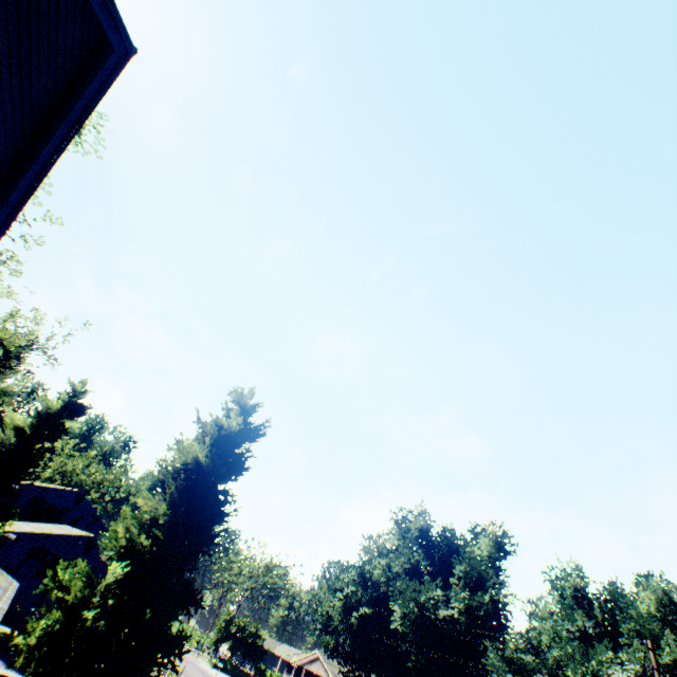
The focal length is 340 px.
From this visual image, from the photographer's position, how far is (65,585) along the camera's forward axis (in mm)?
14781

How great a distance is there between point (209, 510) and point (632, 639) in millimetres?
54653

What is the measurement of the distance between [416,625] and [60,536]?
33.6 m

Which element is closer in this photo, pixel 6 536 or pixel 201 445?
pixel 201 445

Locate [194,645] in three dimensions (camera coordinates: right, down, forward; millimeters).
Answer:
(-30446, 64795, 71375)

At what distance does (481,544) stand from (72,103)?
44622 mm

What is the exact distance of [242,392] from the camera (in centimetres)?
2384

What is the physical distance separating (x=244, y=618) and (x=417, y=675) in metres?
39.8

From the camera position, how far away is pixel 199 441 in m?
20.3

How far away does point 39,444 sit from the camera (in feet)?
95.2

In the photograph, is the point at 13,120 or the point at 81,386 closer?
the point at 13,120

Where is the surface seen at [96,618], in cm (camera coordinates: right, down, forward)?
(-976, 1129, 1366)

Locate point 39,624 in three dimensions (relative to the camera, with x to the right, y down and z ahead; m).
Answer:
(-11.58, 11.09, 13.12)

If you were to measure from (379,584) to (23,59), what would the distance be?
1794 inches

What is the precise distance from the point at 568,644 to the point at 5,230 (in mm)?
60967

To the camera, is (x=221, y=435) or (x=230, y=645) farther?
(x=230, y=645)

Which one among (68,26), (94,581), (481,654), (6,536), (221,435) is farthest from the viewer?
(481,654)

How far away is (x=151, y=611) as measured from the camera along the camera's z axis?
48.3 feet

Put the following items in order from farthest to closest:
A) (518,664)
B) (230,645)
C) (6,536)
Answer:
(230,645) → (518,664) → (6,536)

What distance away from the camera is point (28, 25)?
16.1ft

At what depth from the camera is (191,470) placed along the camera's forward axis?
18.8 metres

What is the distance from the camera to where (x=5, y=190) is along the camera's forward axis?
253 inches

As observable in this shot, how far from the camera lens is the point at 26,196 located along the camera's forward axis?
6.48m
